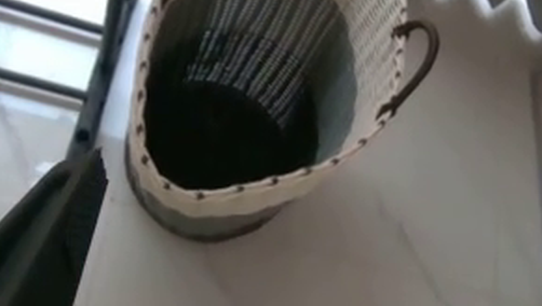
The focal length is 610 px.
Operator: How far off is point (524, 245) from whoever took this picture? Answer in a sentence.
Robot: Point (524, 245) has a depth from the camera of 51.2 inches.
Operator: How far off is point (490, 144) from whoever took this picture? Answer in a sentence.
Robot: Point (490, 144) has a depth from the camera of 52.7 inches.
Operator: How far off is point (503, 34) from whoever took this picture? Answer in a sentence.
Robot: Point (503, 34) has a depth from the camera of 57.8 inches.
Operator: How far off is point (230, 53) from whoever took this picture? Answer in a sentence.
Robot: Point (230, 53) has a depth from the camera of 41.6 inches.
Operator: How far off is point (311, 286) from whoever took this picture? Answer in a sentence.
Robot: Point (311, 286) has a depth from the camera of 44.0 inches.
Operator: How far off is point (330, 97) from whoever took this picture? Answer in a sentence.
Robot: Point (330, 97) has a depth from the camera of 39.8 inches.
